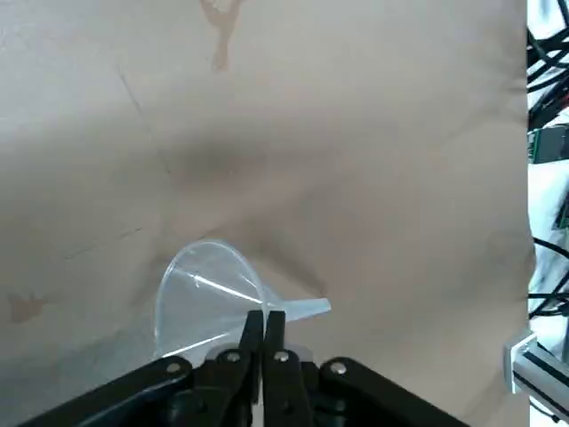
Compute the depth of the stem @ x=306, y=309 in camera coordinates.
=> 25.6cm
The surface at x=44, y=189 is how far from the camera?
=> 18.3cm
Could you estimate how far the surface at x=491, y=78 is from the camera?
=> 27.2cm
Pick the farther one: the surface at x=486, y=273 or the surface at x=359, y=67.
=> the surface at x=486, y=273
